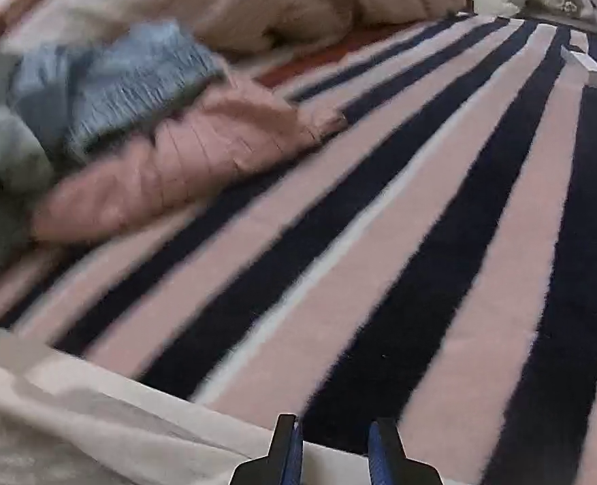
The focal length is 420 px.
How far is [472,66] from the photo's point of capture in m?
0.462

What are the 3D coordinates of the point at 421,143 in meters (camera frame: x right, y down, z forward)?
(0.089, -0.075, 0.296)

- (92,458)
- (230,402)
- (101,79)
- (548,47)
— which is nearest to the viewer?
(92,458)

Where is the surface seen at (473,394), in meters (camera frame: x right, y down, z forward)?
(0.063, 0.053, 0.133)

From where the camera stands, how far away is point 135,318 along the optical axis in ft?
0.640

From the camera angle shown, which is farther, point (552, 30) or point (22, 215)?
point (552, 30)

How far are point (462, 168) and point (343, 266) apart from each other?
0.123 m

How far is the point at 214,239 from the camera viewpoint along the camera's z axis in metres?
0.238

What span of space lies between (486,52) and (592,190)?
1.289 feet

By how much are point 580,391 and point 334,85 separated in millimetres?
396

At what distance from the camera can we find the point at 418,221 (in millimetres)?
220

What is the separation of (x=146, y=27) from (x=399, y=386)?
0.368 meters

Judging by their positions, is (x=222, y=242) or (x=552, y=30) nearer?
(x=222, y=242)

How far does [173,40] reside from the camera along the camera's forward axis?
0.311 meters

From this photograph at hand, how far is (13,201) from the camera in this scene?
264mm

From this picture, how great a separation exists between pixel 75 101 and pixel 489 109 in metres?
0.345

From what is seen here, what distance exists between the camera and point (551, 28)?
69.9cm

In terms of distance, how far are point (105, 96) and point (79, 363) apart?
20.6 centimetres

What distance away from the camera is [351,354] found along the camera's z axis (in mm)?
158

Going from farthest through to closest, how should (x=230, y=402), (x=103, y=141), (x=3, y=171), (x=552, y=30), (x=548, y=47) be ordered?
1. (x=552, y=30)
2. (x=548, y=47)
3. (x=103, y=141)
4. (x=3, y=171)
5. (x=230, y=402)

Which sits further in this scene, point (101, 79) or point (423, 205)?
point (101, 79)

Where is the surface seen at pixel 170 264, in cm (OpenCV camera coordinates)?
(-7.1, 1.1, 22.6)

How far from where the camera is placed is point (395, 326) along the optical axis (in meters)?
0.165
